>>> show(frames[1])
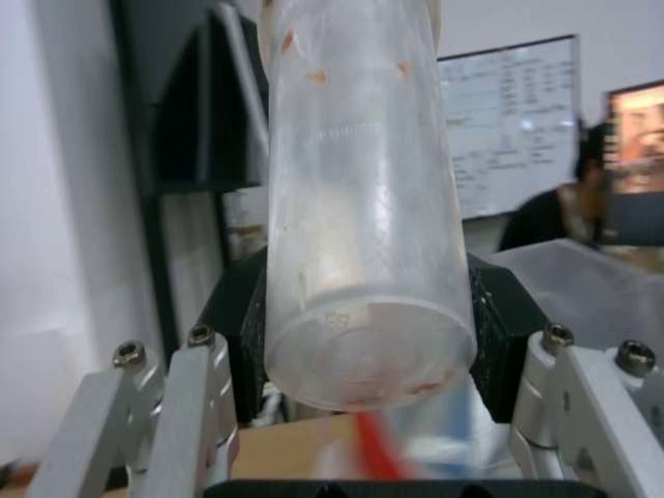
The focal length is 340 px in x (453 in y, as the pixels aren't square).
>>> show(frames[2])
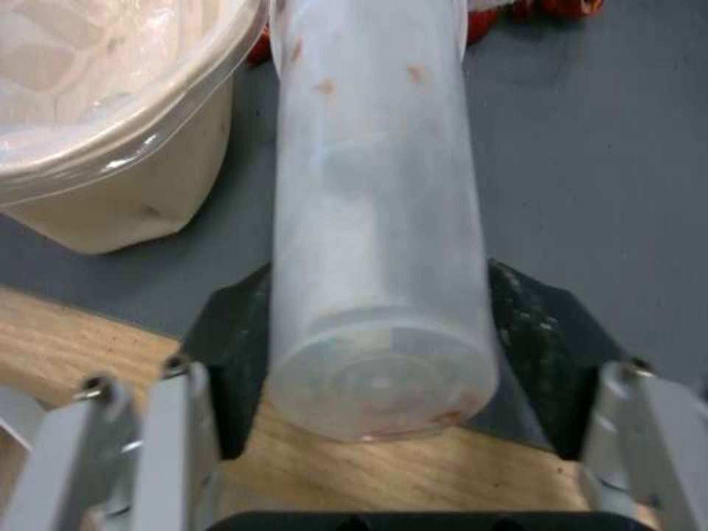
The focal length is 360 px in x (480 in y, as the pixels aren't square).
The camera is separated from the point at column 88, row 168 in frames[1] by 0.743m.
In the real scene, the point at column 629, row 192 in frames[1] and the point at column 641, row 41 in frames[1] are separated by 2.073m, point to point.
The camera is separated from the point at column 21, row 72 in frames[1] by 0.641m.
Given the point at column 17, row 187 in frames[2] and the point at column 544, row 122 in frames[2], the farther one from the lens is the point at column 544, row 122 in frames[2].
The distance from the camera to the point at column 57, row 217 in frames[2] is 0.152m.
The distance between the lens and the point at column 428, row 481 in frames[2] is 0.121m.
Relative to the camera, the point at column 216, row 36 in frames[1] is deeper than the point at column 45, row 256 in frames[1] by 0.316m.
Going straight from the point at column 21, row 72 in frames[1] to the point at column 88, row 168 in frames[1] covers 0.165m.
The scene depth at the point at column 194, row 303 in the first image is 1.082m.
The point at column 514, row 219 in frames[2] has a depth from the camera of 0.166m.
